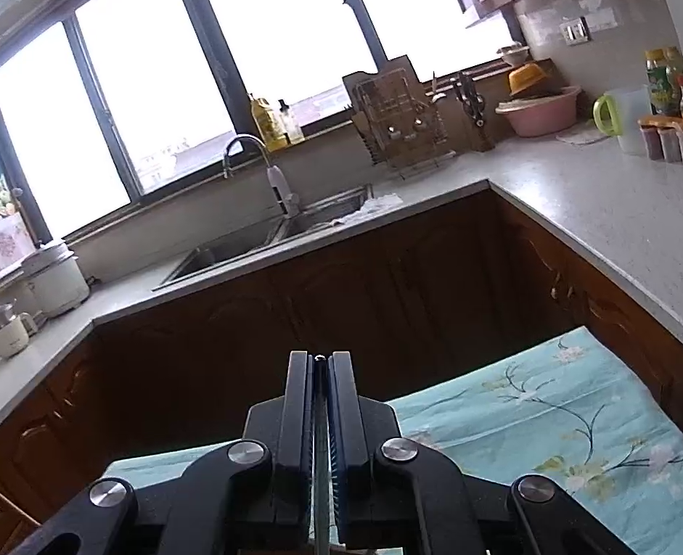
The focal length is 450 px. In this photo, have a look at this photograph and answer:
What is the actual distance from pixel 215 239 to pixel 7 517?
139.8 cm

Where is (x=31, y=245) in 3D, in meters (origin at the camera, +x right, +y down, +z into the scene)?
(-1.659, -0.147, 1.988)

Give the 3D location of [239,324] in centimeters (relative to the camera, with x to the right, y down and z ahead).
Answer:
(-32.4, 15.3, 140.8)

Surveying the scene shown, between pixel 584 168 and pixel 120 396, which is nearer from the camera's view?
pixel 584 168

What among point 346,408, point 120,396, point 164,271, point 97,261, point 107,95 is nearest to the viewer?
point 346,408

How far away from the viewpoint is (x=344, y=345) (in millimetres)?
1432

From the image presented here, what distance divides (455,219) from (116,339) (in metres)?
1.21

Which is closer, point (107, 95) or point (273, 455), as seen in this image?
point (273, 455)

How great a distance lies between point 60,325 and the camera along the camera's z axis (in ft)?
4.99

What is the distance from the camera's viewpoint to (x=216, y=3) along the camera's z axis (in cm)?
167.3

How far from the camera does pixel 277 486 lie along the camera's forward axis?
0.08 metres

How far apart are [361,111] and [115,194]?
131.5 centimetres

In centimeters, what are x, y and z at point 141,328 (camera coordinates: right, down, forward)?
(-68.3, 18.2, 142.5)

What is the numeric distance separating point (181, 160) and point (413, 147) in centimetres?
108.8

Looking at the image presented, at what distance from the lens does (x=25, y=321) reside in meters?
1.48

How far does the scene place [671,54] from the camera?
0.77m

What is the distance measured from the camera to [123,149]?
1917 mm

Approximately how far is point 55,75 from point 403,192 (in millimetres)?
1845

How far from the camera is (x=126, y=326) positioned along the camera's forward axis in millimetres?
1426

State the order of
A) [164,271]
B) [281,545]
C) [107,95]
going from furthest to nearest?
[107,95] > [164,271] > [281,545]

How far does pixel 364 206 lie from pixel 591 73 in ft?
3.11

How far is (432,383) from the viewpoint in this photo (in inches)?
58.53
